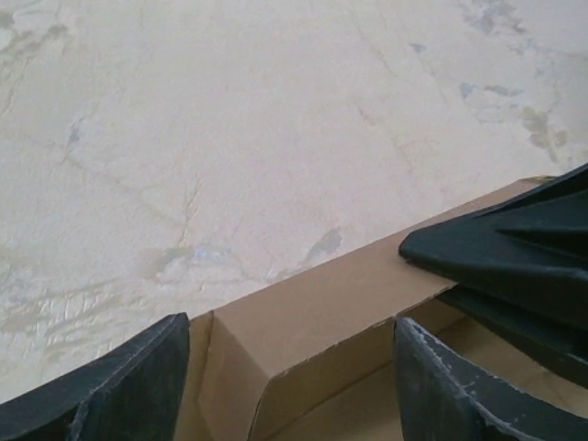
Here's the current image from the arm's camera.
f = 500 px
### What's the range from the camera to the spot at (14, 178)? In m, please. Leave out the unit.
0.319

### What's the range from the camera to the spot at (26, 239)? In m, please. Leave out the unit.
0.292

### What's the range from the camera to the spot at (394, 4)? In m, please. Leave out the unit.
0.552

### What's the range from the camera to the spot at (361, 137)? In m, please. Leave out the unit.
0.399

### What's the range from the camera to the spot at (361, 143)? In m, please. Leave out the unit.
0.394

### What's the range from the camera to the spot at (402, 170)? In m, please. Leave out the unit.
0.381

